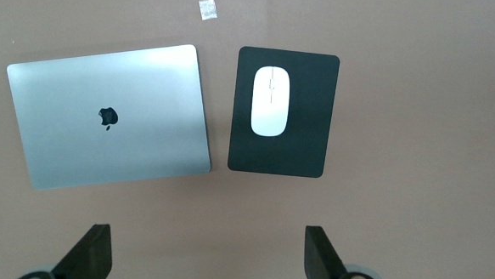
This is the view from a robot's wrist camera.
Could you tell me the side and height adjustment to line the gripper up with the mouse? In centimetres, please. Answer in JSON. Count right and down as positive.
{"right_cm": 7.7, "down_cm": -7.1}
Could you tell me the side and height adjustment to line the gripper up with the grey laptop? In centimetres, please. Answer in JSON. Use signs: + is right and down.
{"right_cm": -17.8, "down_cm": -1.6}
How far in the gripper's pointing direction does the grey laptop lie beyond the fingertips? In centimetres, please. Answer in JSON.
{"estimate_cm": 36.7}
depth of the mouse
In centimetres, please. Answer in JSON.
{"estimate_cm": 53.1}
